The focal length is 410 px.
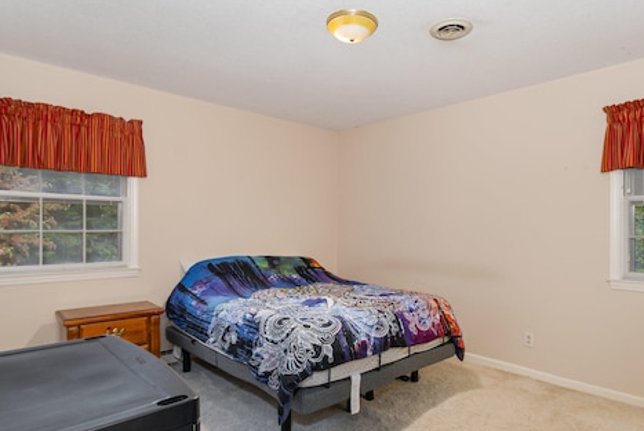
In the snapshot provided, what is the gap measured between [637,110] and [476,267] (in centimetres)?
172

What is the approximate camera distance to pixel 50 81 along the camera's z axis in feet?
11.0

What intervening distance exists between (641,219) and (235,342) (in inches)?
118

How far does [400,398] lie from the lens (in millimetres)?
2881

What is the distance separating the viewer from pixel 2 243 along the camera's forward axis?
10.4ft

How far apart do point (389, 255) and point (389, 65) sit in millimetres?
2108

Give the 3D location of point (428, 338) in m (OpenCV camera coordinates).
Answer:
(0.74, 0.85, 2.78)

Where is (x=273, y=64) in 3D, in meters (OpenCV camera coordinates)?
(-0.34, -1.10, 3.12)

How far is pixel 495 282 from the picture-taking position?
3.55 metres

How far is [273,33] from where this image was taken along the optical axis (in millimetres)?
2640

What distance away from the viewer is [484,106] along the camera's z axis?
368 centimetres

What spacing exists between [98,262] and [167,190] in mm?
822

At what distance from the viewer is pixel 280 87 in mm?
3615

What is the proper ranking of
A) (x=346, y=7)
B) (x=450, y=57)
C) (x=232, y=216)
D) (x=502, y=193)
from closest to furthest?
(x=346, y=7)
(x=450, y=57)
(x=502, y=193)
(x=232, y=216)

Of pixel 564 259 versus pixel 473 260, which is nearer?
pixel 564 259

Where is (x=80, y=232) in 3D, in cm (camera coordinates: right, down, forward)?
(-193, 14, 350)

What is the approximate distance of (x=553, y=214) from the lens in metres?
3.21

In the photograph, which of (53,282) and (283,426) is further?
(53,282)

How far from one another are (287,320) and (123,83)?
101 inches

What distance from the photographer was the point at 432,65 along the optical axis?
9.95ft

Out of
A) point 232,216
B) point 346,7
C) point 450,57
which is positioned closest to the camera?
point 346,7

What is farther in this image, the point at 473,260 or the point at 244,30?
the point at 473,260

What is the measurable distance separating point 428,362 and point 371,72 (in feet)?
7.20
